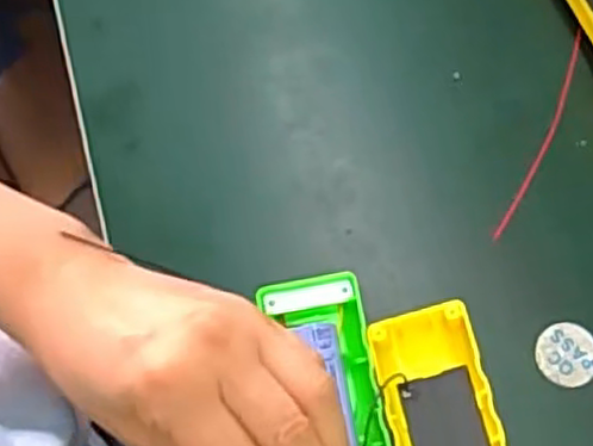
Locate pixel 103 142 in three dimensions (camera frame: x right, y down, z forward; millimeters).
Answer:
(-86, -35, 395)

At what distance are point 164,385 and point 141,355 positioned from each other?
0.013 m

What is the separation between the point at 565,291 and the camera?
1.164ft

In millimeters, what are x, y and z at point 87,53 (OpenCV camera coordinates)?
(-96, -79, 416)

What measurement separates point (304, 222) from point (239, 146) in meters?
0.048

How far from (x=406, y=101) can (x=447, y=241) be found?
71mm

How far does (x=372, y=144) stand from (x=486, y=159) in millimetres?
53

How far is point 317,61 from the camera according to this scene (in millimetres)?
407

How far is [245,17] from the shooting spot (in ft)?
1.372

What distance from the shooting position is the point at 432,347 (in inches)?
13.54

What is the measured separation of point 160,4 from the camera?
426 mm

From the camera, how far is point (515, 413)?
34.2cm

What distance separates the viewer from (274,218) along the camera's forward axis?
37.8 cm

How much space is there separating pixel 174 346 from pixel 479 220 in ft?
0.528

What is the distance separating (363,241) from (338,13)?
11.8 centimetres

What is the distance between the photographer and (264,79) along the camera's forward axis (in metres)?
0.404

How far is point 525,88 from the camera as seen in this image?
392mm

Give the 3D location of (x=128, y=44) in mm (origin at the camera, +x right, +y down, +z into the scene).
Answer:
(-78, -84, 419)
